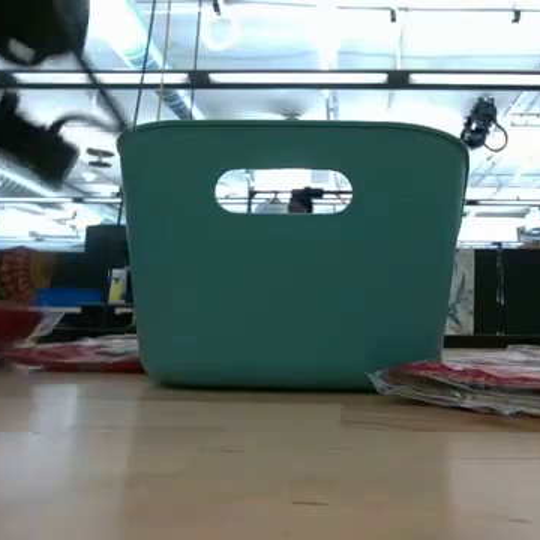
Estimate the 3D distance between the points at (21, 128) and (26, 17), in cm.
7.6
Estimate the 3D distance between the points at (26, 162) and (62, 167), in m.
0.020
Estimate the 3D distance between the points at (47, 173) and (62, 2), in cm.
10.1
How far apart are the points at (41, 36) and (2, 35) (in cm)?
2.5
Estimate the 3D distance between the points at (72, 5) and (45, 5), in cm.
1.6
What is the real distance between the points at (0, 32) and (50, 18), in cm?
2.8
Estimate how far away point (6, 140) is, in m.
0.297
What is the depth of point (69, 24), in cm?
26.8
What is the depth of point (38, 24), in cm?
25.3
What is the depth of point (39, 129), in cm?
30.5
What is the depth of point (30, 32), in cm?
25.4
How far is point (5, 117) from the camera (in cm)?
29.6
